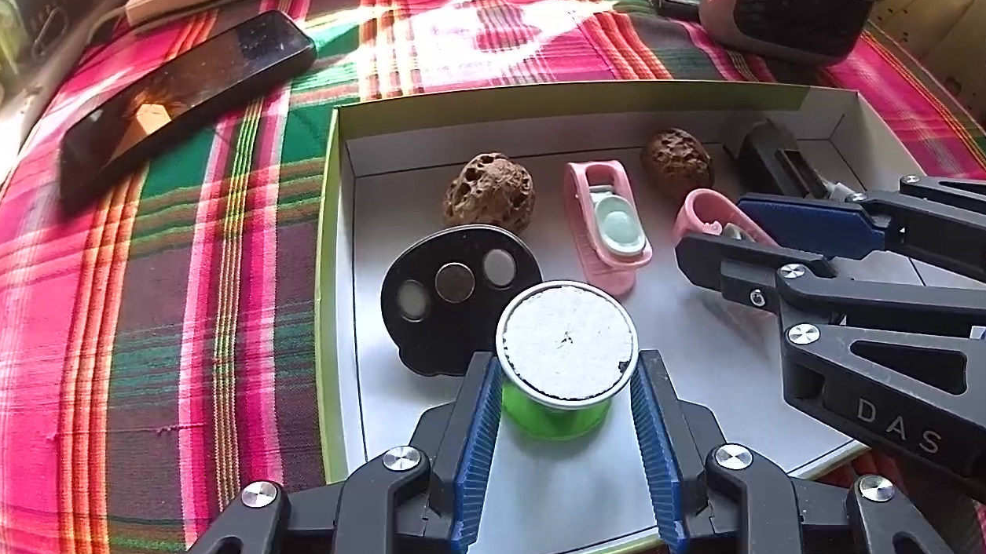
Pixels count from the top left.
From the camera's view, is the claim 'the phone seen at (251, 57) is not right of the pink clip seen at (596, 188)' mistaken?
No
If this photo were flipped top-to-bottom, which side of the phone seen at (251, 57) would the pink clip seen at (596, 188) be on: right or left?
Right
